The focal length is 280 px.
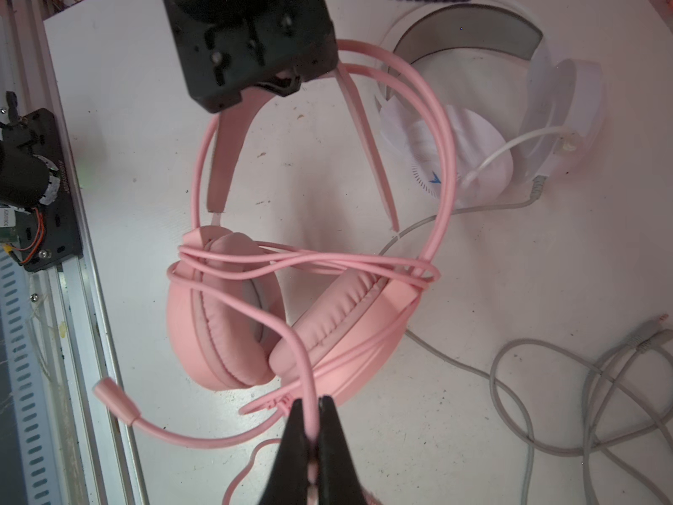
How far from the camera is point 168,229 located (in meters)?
0.327

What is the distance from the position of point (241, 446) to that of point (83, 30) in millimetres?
561

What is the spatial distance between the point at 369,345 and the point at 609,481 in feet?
0.962

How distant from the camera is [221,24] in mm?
115

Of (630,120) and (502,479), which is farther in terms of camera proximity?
(630,120)

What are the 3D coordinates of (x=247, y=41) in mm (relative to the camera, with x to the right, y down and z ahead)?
(-37, -82, 114)

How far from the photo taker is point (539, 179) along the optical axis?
0.259 meters

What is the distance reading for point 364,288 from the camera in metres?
0.168

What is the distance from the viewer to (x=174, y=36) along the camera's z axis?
117mm

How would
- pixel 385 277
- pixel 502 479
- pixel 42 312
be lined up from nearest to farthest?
pixel 385 277
pixel 502 479
pixel 42 312

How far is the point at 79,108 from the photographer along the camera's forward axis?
0.358 metres

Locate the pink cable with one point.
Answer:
(444,175)

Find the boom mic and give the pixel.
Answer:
(114,392)

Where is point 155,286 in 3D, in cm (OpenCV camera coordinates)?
(-21.3, 3.8, 31.7)

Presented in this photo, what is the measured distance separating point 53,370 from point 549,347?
0.536m

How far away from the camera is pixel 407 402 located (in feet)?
0.952

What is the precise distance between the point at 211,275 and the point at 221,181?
70 mm

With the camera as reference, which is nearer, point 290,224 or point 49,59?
point 290,224

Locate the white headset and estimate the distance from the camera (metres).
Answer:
(476, 144), 0.223 metres

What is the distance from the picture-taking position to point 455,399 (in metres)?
0.289
